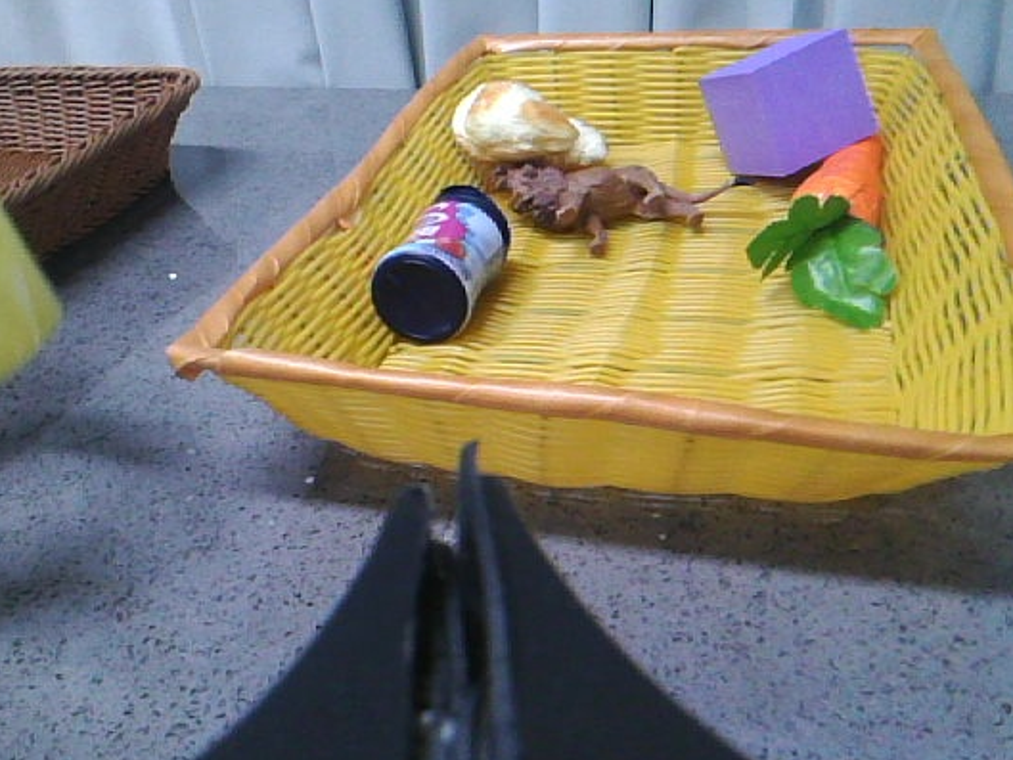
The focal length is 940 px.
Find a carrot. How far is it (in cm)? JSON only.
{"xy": [843, 215], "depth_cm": 44.2}
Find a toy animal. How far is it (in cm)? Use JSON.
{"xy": [604, 200], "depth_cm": 51.2}
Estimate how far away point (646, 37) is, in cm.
60.8
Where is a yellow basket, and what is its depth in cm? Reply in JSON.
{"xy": [592, 414], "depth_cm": 28.9}
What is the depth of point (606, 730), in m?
0.066
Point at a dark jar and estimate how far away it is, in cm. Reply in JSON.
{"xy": [443, 265], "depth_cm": 41.5}
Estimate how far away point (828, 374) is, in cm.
39.3
